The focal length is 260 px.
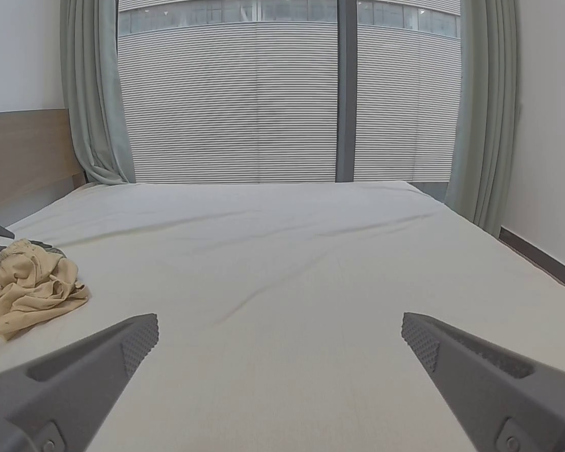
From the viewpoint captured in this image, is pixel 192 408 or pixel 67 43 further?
pixel 67 43

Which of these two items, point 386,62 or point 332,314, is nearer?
point 332,314

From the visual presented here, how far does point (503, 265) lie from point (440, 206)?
1.641 ft

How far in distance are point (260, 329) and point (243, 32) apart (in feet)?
4.92

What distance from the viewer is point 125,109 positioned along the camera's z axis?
136.3 centimetres

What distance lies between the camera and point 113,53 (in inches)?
44.71

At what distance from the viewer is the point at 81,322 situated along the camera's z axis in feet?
1.52

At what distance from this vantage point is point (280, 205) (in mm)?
1114

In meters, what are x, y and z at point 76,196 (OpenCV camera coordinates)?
(-1.107, -0.120, 1.192)

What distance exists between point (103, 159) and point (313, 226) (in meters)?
1.28

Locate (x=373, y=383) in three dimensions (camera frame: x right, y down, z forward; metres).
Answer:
(0.141, 0.252, 0.383)

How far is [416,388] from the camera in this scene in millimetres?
362

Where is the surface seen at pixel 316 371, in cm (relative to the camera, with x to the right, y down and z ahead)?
(5.5, 23.9, 41.3)

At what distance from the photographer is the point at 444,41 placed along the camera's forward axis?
1202 millimetres

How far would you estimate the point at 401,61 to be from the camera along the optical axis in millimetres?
1260

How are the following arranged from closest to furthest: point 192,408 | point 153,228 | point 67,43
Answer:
point 192,408 < point 153,228 < point 67,43

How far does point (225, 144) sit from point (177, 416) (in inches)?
55.54

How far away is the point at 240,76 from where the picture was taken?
4.439 ft

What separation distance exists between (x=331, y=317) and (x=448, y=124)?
1.50 metres

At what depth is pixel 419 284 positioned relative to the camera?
23.82 inches

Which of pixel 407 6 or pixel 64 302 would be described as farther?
pixel 407 6

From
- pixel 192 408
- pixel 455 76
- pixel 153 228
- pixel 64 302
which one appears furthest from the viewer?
pixel 455 76

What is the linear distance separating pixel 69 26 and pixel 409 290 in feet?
6.57
